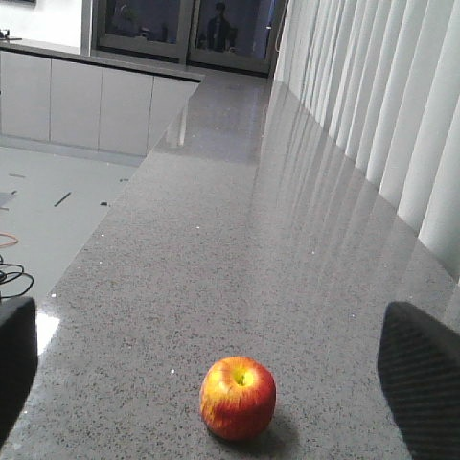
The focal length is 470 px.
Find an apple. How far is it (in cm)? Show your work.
Position in the image: (239, 397)
Opposite edges: (200, 398), (275, 398)
Size in pixels = 275 - 200 = 75 px
Actual size ~ 6.9 cm
Depth = focal length * actual size / size in pixels = 470 * 6.9 / 75 = 43.2 cm
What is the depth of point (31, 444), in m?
0.421
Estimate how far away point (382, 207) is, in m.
1.210
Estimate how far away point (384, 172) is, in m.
1.299
